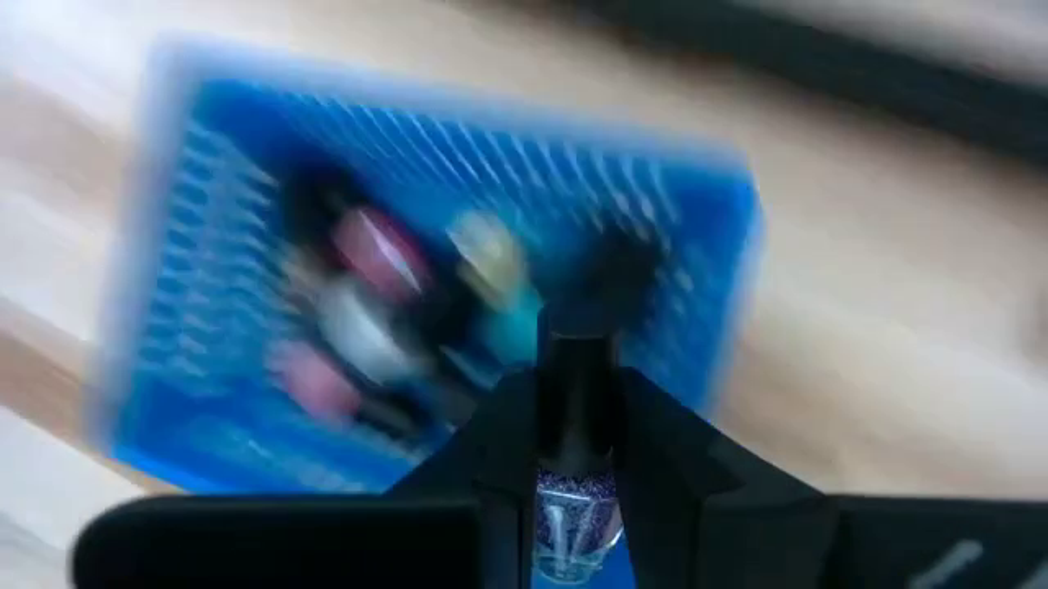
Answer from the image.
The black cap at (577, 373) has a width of 0.014m.
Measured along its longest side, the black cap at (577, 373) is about 0.031m.
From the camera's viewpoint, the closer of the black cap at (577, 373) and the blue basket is the black cap.
